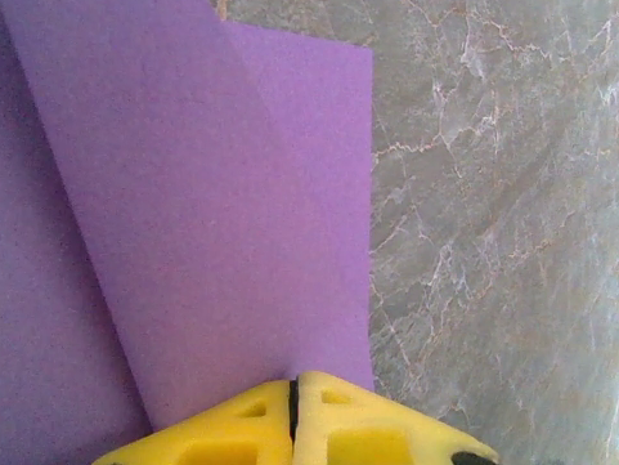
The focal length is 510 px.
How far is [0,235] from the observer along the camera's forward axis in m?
0.06

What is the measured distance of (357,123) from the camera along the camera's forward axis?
10.4 cm

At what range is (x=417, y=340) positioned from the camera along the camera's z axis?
0.13 metres

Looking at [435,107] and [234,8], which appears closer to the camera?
[234,8]

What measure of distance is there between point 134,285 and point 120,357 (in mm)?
11

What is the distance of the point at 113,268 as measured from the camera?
0.07m

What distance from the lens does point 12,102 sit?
0.06m

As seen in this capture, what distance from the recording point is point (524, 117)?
0.17m

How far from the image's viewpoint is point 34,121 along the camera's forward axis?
0.200 feet

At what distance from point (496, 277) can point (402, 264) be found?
0.06 m

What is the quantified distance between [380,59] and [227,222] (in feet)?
0.19

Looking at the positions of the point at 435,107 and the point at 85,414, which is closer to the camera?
the point at 85,414

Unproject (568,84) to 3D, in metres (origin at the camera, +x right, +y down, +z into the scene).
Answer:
(0.101, -0.058, 0.196)

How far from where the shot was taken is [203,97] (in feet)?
0.23

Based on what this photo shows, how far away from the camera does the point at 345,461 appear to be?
74mm

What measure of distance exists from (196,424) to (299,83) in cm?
5.8

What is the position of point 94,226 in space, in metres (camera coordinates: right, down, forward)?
(-0.028, -0.001, 0.065)

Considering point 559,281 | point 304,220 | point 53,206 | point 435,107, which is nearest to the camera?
point 53,206

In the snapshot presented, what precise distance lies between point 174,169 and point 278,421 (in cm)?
3.9

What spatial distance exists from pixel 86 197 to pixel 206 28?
2.9 centimetres

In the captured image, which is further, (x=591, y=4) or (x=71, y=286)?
(x=591, y=4)

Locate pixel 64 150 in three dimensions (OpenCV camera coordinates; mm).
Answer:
(-30, -10, 61)

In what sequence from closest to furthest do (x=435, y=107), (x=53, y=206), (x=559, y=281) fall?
(x=53, y=206) → (x=435, y=107) → (x=559, y=281)
